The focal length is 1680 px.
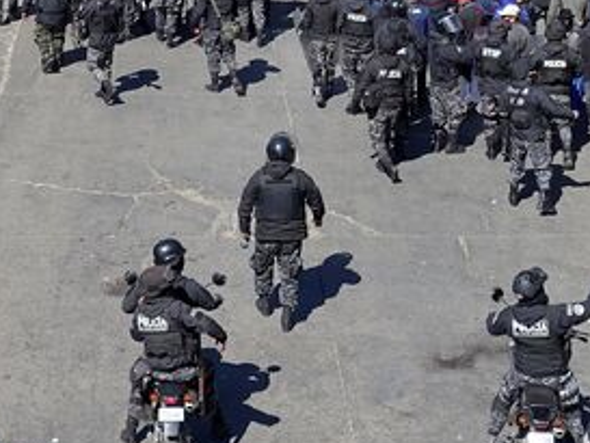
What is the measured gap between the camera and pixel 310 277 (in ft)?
51.6

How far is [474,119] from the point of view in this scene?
20114 millimetres

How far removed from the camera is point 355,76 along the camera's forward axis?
19996 millimetres

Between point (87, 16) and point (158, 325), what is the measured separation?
8514 mm

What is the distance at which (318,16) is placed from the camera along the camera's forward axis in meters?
20.0

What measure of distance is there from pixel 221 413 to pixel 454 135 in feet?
23.5

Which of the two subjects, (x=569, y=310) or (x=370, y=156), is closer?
(x=569, y=310)

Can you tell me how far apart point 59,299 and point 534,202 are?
541 centimetres

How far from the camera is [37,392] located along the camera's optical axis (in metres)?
13.5

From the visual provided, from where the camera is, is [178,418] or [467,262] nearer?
[178,418]

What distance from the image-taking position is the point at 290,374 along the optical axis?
1386cm

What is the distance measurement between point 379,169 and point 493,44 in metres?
1.86

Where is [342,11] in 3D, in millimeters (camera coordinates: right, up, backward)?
(558, 2460, -19646)

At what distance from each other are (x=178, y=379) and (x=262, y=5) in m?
11.4

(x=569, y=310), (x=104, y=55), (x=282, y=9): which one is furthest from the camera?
(x=282, y=9)

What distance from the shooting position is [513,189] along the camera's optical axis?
1753cm

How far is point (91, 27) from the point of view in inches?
774

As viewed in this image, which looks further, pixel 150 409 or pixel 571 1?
pixel 571 1

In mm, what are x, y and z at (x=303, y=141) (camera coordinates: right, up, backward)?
(99, 915, -19168)

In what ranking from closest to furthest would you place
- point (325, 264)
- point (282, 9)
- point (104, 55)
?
point (325, 264)
point (104, 55)
point (282, 9)

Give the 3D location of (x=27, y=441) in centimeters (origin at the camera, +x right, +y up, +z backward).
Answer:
(-203, -167, -1271)

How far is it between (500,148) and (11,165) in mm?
5442

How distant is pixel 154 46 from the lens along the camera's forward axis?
73.8 ft
